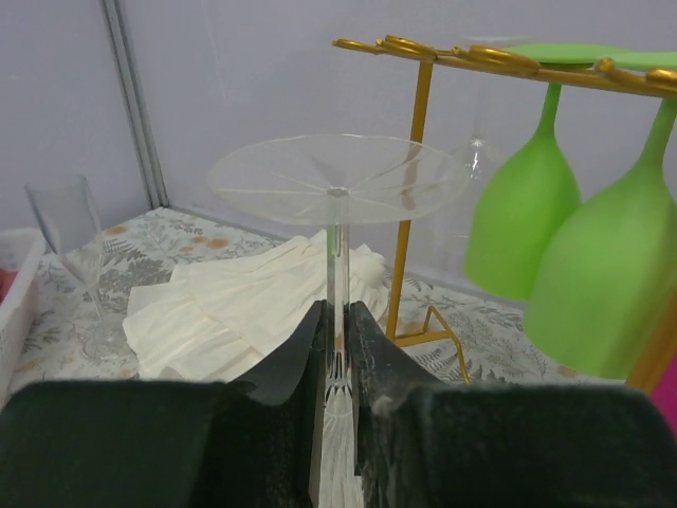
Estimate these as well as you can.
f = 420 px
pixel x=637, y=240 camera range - 214 millimeters.
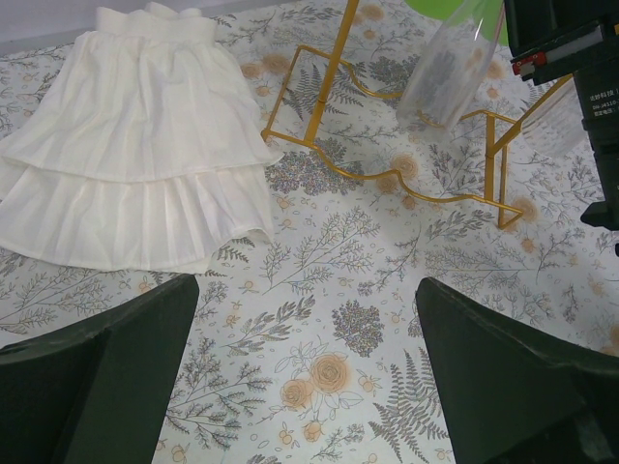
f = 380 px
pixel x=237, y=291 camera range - 407 millimeters.
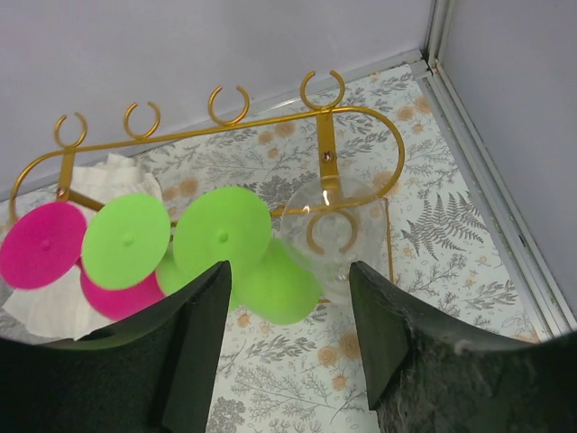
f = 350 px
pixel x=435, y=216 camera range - 557 millimeters.
